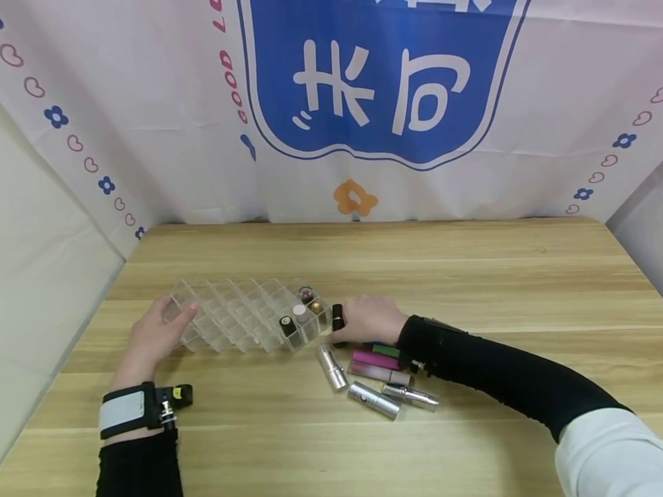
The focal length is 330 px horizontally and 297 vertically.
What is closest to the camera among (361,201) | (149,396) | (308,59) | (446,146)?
(149,396)

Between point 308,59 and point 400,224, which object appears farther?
point 400,224

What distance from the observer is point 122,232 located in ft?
2.26

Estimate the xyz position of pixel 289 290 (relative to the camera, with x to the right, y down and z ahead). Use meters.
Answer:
(-0.066, 0.077, 0.547)

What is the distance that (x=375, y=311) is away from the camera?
0.46 m

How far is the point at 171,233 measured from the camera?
75.5cm

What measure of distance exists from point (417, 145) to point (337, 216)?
9.60 inches

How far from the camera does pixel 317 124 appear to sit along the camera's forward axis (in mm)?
539

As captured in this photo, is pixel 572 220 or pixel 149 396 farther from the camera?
pixel 572 220

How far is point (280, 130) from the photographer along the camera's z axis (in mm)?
543

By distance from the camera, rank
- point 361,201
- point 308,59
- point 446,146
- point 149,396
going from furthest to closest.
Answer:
point 361,201 → point 446,146 → point 308,59 → point 149,396

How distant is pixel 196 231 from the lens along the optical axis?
2.483 feet

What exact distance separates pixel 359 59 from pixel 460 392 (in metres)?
0.53

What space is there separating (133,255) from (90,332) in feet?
0.61

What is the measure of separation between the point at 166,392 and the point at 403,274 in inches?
16.31

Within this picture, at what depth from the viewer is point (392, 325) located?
42.9 cm

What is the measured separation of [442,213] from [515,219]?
0.18m

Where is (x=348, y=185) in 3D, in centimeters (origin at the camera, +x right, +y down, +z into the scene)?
(3.5, -13.9, 66.2)

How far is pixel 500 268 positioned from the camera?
24.13 inches

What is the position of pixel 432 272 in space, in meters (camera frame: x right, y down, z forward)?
(0.193, 0.051, 0.616)

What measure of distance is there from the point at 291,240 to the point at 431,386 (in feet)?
1.35

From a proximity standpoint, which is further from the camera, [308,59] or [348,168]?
[348,168]

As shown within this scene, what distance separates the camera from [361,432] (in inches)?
17.41
